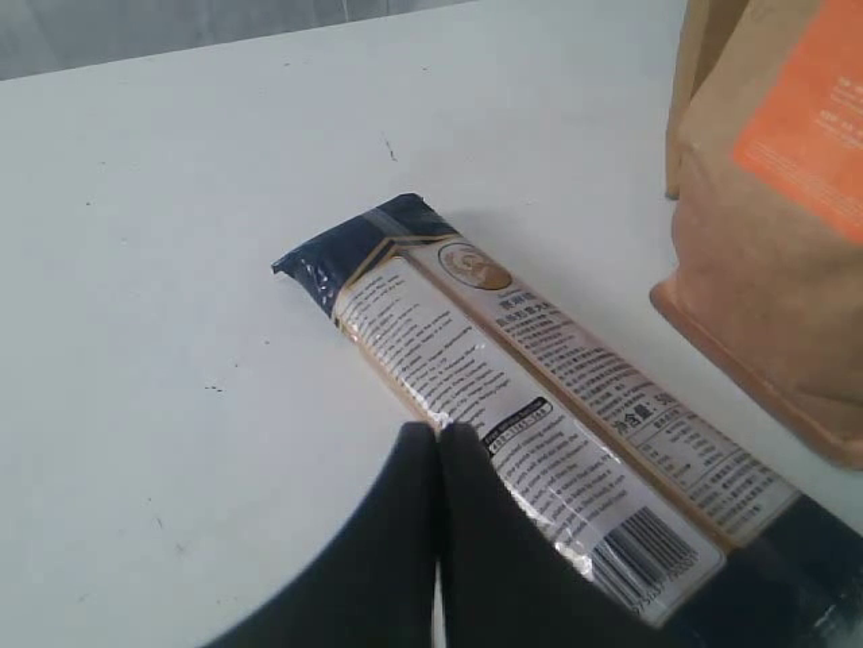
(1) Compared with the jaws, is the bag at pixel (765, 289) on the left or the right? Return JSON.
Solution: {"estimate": "right"}
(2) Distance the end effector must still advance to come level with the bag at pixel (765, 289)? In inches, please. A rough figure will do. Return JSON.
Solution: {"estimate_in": 6}
